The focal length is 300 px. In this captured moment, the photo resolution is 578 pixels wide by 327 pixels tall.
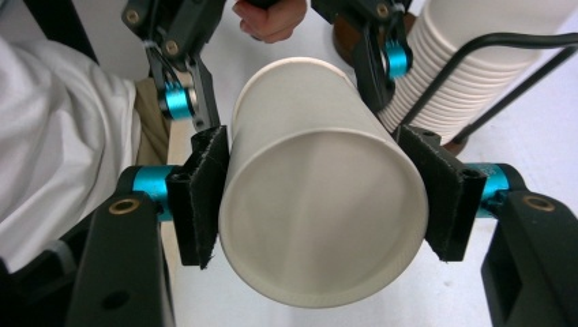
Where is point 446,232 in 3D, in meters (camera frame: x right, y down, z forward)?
(0.042, 0.019, 0.079)

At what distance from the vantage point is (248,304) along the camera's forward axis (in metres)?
0.20

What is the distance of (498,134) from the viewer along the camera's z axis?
0.28 meters

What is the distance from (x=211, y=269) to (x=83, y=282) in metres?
0.17

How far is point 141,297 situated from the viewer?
48 millimetres

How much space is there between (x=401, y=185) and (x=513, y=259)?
1.13 inches

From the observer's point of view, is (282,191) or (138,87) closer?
(282,191)

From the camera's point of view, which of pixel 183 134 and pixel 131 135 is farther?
pixel 131 135

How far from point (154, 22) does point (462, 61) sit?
16.8cm

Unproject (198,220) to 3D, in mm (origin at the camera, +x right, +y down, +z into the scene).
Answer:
(-24, 15, 77)

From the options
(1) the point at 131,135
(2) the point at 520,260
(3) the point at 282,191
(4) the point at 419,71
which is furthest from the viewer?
(1) the point at 131,135

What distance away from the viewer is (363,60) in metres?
0.14

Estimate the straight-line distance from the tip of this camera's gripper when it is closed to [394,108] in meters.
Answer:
0.15

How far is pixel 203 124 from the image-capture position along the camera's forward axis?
0.14m

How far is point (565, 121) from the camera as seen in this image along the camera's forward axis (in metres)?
0.29

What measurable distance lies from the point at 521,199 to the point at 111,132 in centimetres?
33.5

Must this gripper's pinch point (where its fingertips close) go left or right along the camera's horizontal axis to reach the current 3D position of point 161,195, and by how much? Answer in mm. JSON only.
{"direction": "left", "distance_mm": 42}

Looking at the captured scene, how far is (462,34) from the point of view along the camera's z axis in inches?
6.49

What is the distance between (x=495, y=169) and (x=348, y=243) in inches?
1.75

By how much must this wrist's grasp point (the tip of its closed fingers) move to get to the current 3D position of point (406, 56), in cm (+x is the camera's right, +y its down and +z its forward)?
(4.9, -5.9, 3.2)

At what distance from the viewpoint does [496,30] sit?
0.505ft

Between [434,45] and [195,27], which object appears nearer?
[195,27]

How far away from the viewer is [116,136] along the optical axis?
1.017 ft

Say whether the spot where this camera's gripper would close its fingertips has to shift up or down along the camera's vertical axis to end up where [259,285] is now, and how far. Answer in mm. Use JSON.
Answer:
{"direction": "down", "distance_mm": 30}

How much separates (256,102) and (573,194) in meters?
0.30

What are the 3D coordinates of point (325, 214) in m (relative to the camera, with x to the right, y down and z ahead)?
(0.010, 0.014, 0.083)

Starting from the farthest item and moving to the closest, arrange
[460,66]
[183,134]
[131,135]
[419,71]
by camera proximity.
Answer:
[131,135], [183,134], [419,71], [460,66]
